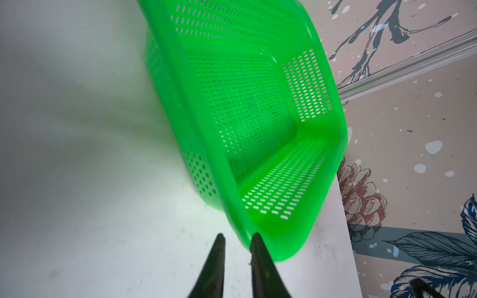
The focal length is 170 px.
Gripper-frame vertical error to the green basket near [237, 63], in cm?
The up/down offset of the green basket near [237, 63] from the tool axis, in the gripper's frame, is 7.5 cm up.
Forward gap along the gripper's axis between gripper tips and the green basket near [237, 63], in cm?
In the pointing direction, the distance still to close between the jaws and the green basket near [237, 63] is 25.8 cm.
